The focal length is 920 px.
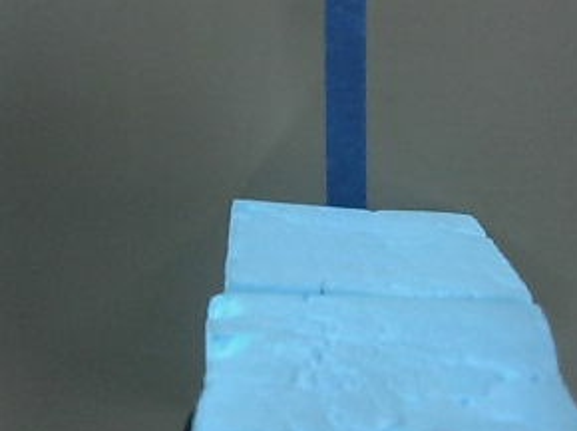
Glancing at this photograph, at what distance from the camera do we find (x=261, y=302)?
0.552 ft

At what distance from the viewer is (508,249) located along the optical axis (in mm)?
237

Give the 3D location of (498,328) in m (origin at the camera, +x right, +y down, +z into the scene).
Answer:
(0.036, 0.019, 0.161)

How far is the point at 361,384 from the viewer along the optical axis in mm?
141

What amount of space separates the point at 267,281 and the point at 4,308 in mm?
91

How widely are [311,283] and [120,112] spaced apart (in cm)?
7.5

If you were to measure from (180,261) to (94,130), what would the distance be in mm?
39

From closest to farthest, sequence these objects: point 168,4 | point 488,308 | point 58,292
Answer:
point 488,308 < point 168,4 < point 58,292

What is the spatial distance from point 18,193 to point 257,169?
0.059 m

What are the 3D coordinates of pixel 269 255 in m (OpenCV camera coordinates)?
(-0.004, 0.008, 0.192)

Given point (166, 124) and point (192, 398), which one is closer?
point (166, 124)

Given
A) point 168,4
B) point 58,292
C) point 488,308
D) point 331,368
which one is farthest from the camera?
point 58,292

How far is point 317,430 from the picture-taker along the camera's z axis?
5.08 inches

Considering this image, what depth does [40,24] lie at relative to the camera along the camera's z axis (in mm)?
216

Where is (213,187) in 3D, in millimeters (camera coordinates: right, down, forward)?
(-18, -7, 229)

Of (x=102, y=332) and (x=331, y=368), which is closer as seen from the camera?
(x=331, y=368)

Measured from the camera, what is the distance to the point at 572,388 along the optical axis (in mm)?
249

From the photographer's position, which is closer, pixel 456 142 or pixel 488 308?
pixel 488 308

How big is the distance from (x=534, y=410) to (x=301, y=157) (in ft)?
0.347

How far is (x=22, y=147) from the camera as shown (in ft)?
0.738

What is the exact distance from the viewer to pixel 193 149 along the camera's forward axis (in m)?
0.226

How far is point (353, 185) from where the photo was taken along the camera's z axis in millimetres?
230
